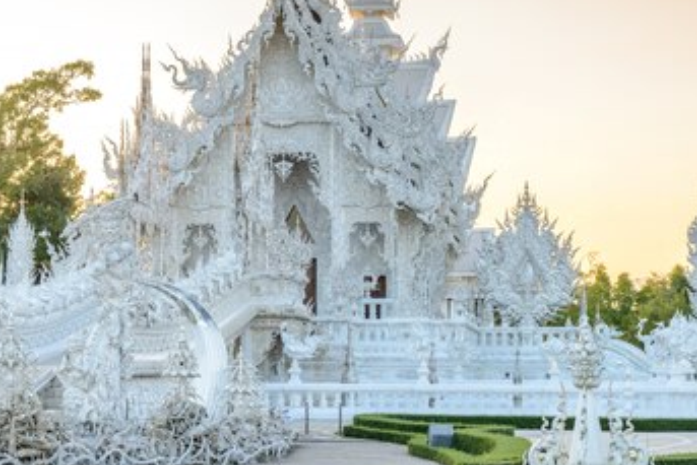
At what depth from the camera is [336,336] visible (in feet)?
115

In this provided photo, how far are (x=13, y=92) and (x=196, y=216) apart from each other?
1775 centimetres

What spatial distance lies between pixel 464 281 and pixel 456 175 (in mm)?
3525

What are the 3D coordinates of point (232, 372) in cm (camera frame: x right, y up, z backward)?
(-170, -206, -2245)

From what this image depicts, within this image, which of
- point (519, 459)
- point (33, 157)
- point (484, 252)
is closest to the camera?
point (519, 459)

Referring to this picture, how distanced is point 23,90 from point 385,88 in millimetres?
19930

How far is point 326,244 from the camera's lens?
126 ft

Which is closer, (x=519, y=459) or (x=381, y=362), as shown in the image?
(x=519, y=459)

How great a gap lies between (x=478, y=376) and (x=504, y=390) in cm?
827

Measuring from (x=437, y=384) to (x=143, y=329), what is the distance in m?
5.60

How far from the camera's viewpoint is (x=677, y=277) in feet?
248

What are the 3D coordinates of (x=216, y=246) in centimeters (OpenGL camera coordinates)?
(-322, -35, -3729)

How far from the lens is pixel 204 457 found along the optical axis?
19.4 meters

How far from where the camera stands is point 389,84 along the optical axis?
37056 mm

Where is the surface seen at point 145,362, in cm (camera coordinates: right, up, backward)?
(-328, -210, -2463)

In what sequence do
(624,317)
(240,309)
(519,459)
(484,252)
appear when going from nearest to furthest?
(519,459) < (240,309) < (484,252) < (624,317)

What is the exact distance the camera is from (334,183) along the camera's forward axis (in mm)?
36820

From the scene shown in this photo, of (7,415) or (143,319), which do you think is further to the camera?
(143,319)

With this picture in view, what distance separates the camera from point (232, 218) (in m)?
36.3

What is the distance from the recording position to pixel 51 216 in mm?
51362

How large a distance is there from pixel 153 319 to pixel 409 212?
11.3m

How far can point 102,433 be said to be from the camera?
19.1 meters

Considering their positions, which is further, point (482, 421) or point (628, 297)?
point (628, 297)
